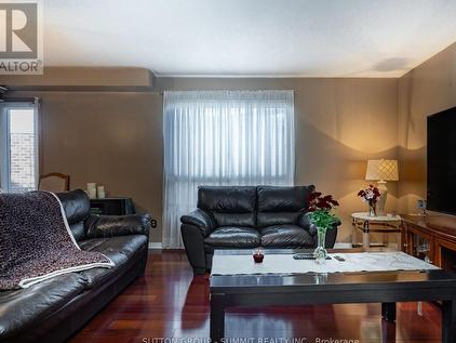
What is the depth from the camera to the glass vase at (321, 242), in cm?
217.6
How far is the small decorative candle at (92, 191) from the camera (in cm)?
441.6
